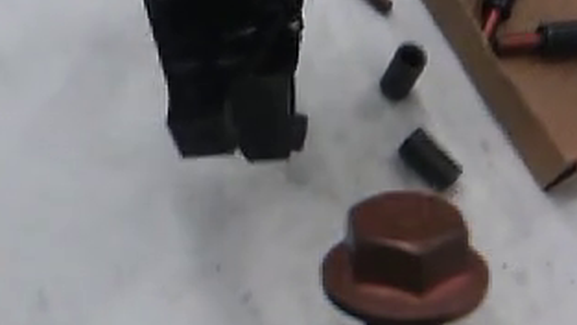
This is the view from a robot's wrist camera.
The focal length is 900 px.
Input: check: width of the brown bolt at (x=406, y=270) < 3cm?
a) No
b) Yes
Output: b)
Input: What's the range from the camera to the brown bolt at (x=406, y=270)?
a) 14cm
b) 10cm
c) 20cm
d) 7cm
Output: b)
